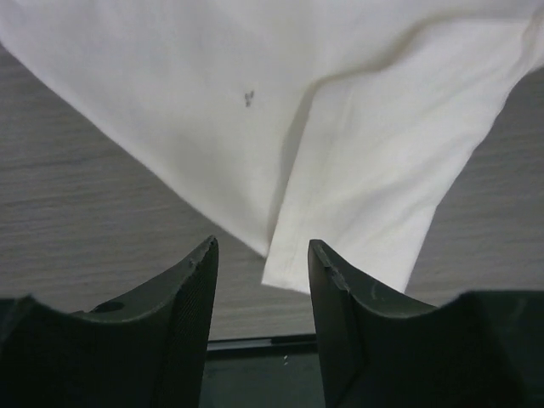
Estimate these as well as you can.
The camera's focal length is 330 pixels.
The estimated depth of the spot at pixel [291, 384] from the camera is 0.29 m.
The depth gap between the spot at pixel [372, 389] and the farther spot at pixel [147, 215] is 0.17 m.
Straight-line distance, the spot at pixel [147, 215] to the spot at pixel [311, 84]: 0.15 m.
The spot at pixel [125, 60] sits 0.21 m from the camera.
